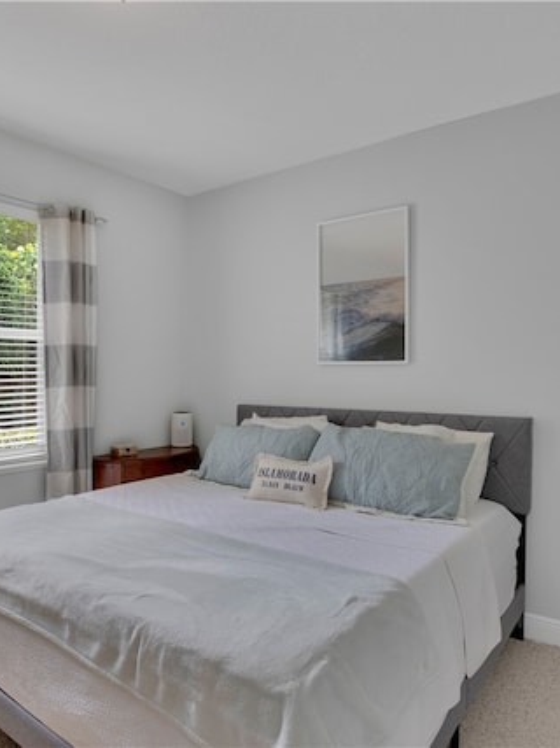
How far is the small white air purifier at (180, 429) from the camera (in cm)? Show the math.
Edge pixels: (182, 410), (182, 447)
Actual span ≈ 26.5 cm
Span in the image = 447 - 410 = 37 px
Focal length ≈ 530 px
Depth = focal length · actual span / span in the image = 530 · 26.5 / 37 = 379.6 cm
